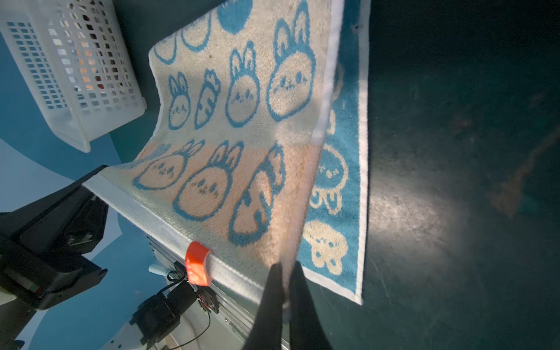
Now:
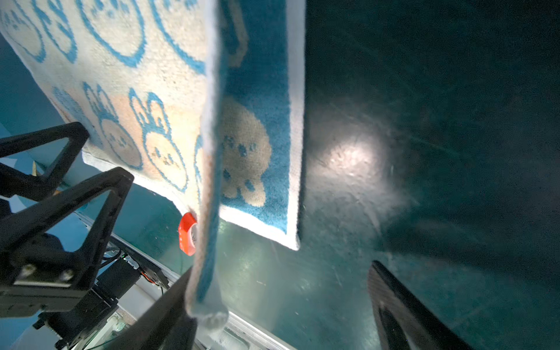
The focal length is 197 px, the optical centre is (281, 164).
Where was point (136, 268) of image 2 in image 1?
[195, 290]
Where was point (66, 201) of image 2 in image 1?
moved
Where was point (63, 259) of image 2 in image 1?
moved
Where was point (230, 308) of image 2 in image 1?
hidden
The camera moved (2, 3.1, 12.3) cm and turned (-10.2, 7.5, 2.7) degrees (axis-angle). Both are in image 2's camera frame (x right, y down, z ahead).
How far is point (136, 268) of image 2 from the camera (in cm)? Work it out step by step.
Match in image 1: (195, 290)
Lens distortion: small, but non-square pixels can throw off triangulation
Depth ≈ 43.0 cm
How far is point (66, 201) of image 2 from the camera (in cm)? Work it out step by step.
Match in image 1: it moved, so can't triangulate
Depth ≈ 12.1 cm
